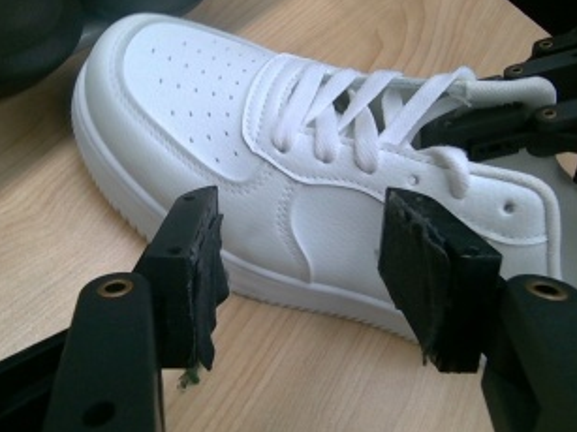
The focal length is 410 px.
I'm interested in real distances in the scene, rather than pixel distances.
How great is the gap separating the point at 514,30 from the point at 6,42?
1.439ft

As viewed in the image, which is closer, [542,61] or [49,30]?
[49,30]

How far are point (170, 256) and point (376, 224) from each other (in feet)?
0.345

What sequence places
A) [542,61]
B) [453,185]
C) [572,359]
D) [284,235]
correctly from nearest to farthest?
[572,359], [453,185], [284,235], [542,61]

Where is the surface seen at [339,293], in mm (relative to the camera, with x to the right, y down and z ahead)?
(22, 34, 178)

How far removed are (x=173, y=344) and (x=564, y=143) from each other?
0.540 feet

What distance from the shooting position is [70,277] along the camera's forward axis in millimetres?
167

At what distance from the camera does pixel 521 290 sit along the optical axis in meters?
0.072

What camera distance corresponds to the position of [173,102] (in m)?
0.159

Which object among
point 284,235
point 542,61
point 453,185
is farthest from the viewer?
point 542,61

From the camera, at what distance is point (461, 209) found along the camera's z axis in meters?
0.145

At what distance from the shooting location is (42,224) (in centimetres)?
17.1

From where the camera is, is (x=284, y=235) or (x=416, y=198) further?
(x=284, y=235)

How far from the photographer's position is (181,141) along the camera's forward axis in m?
0.155

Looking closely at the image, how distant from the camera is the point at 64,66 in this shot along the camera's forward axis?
20.7 centimetres

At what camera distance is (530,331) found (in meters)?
0.063

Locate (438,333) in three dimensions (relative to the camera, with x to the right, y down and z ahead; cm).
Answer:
(2.8, 2.2, 7.9)

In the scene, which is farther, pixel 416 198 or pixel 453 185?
pixel 453 185

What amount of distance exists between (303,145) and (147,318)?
0.105 meters

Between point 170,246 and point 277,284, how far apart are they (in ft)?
0.349

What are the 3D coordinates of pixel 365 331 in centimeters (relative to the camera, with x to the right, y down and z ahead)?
(3.9, 5.9, 21.1)

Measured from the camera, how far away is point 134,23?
0.171 metres

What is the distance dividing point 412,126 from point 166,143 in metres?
0.095
